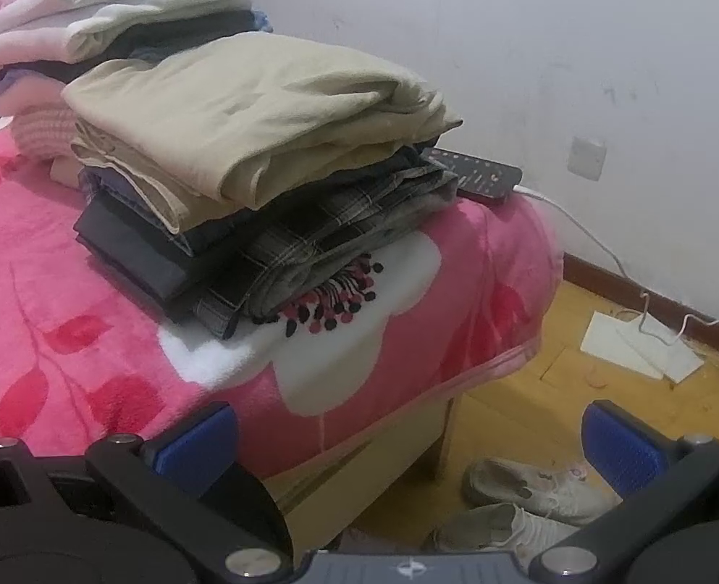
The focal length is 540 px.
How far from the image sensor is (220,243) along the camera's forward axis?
302 millimetres

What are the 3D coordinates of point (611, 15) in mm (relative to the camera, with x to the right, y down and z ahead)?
(505, -570, 923)

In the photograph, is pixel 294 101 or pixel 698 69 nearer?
pixel 294 101

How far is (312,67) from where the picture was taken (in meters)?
0.310

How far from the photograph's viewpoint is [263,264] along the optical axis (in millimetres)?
307

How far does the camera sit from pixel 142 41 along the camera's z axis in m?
0.379

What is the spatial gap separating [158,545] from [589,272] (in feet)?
4.243

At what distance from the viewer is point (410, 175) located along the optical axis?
1.207 ft

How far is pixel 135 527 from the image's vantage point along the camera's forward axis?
71mm

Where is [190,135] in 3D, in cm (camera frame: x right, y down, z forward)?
(-8.6, -7.8, 25.8)

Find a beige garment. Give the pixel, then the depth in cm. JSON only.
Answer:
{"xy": [250, 106], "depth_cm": 27.4}

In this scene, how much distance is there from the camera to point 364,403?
0.372 m

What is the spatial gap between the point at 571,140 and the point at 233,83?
1.001 metres

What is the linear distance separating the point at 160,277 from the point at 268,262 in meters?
0.062

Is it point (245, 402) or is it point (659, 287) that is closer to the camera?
point (245, 402)

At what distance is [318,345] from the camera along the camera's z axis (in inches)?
12.73

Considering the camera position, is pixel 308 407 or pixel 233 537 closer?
pixel 233 537

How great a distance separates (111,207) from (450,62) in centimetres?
108.4

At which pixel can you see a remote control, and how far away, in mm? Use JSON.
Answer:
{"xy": [475, 172], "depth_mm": 417}
